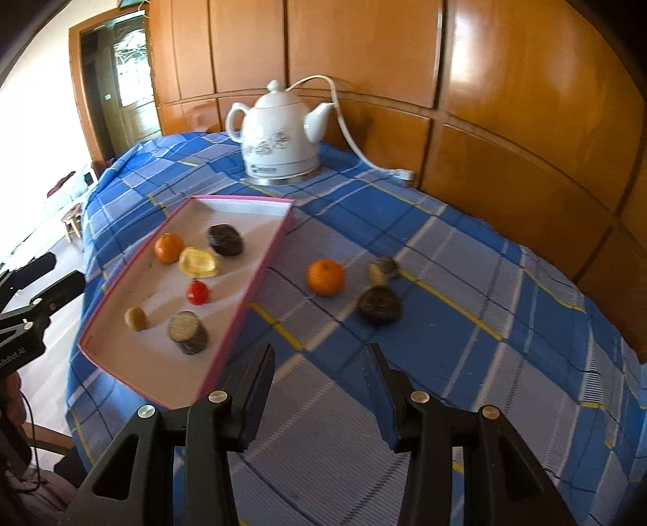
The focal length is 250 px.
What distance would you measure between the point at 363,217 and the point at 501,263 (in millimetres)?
234

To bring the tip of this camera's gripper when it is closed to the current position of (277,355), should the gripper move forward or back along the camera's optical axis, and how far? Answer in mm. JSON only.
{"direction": "forward", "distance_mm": 97}

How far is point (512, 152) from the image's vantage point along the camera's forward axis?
0.28 meters

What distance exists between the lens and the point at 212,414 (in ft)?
0.21

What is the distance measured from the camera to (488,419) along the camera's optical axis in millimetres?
62

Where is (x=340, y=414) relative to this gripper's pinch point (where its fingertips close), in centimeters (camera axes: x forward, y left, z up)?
(6.2, -1.8, -7.6)

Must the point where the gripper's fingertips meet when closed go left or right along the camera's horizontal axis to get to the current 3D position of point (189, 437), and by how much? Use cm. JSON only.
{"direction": "left", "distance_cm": 3.7}

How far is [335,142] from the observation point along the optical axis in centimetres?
52.7

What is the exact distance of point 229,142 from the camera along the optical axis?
25.83 inches

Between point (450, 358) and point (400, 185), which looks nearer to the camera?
point (450, 358)

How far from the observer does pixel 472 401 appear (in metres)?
0.19

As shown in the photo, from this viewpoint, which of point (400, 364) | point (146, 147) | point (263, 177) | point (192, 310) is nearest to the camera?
point (400, 364)

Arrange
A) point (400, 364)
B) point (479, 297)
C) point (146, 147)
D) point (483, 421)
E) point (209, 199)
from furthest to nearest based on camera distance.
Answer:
point (146, 147) → point (209, 199) → point (479, 297) → point (400, 364) → point (483, 421)

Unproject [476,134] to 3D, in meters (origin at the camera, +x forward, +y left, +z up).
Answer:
(0.309, -0.274, 0.256)

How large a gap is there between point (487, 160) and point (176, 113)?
1.37 meters

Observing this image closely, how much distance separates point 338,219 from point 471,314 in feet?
0.74

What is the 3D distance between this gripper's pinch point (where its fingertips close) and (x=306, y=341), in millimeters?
110

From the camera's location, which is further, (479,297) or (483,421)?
(479,297)

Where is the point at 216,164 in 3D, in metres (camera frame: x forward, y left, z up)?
(0.500, 0.239, 0.277)

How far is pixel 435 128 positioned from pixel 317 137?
0.22 m

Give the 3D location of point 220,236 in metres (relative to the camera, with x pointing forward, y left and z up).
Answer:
(0.283, 0.119, 0.057)

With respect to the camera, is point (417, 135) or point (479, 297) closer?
point (479, 297)

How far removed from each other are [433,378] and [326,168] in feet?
1.45

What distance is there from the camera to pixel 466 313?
0.26 m

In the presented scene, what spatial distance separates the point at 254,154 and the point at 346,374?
391 millimetres

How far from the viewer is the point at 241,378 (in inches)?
3.39

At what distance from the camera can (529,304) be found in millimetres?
260
